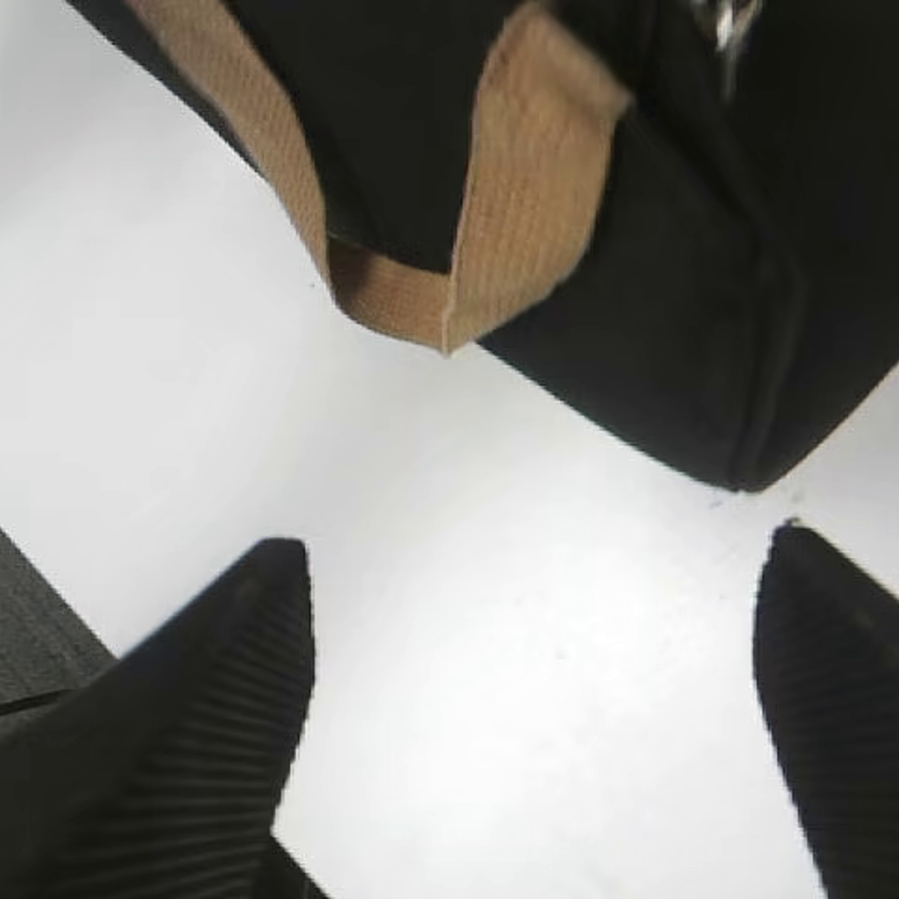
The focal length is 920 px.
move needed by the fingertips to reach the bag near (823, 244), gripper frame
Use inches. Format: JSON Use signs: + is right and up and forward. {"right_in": 3.5, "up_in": 0.2, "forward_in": 6.7}
